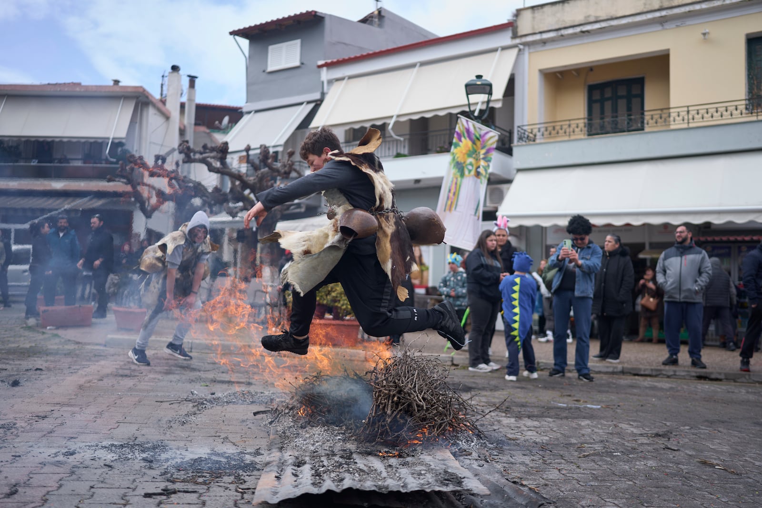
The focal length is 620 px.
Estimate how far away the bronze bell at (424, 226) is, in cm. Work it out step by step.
Edge pixels: (406, 226), (444, 226)
Actual size ≈ 28.0 cm
Size in pixels = 444 - 406 = 38 px
Distance from the camera = focal length * actual size / size in pixels = 620 * 28.0 / 38 = 456.8 cm
